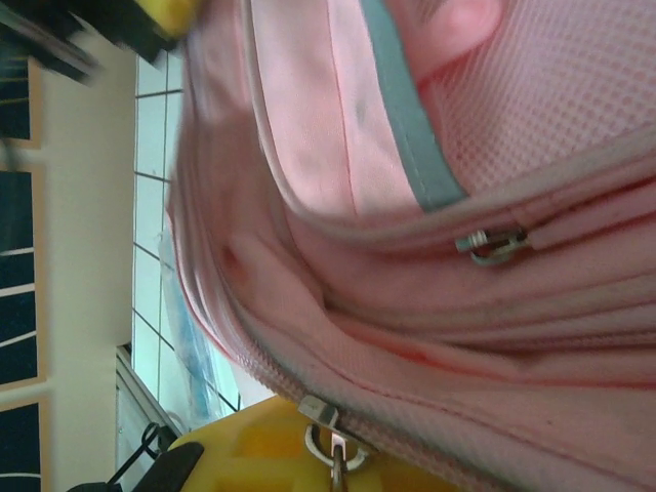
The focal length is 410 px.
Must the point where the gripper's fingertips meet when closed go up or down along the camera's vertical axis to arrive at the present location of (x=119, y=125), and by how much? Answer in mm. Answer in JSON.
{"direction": "up", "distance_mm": 213}

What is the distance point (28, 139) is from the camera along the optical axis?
52.5cm

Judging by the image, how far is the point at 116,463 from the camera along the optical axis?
0.719 m

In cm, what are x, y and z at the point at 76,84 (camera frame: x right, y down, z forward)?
(-33.7, -22.3, 53.8)

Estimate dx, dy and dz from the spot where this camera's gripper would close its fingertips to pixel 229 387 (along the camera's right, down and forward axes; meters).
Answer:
(-0.098, 0.099, 0.299)

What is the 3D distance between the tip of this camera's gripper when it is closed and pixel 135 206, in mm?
551

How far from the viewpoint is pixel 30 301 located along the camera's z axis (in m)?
0.574

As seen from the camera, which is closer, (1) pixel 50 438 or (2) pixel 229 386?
(2) pixel 229 386

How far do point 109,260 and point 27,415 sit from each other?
0.266 m

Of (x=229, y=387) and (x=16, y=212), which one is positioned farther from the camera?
(x=16, y=212)

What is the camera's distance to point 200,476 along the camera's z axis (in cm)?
5.7

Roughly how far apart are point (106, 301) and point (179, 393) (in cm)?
24.6

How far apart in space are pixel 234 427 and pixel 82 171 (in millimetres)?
615

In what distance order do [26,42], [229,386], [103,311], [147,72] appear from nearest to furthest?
[26,42] < [229,386] < [147,72] < [103,311]

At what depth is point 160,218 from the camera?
19.62 inches

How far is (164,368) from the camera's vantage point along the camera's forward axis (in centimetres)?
51.9

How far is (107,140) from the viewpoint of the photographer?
573 mm

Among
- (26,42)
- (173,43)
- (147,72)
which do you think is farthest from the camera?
(147,72)

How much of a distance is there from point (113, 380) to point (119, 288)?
0.171 m

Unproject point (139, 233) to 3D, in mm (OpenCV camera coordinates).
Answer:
(-260, -24, 559)

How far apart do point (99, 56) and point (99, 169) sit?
0.151 m

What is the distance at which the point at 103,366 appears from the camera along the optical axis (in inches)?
26.23

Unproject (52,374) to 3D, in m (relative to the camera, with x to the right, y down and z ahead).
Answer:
(-0.426, 0.193, 0.621)

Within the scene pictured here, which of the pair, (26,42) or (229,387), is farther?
(229,387)

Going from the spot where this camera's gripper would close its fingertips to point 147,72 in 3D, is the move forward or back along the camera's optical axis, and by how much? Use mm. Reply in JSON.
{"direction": "forward", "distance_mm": 411}

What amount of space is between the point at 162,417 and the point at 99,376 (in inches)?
8.23

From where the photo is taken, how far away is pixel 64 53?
157 millimetres
